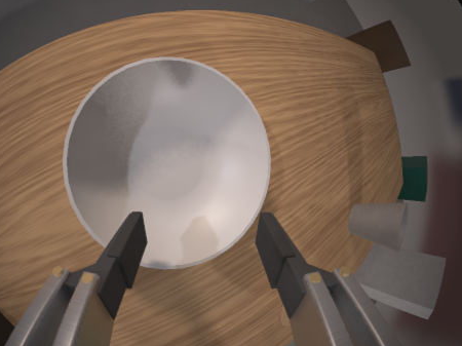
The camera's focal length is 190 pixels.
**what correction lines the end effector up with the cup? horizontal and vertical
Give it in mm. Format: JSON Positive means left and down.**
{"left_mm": -295, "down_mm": 81}

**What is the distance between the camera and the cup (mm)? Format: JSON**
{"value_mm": 227}

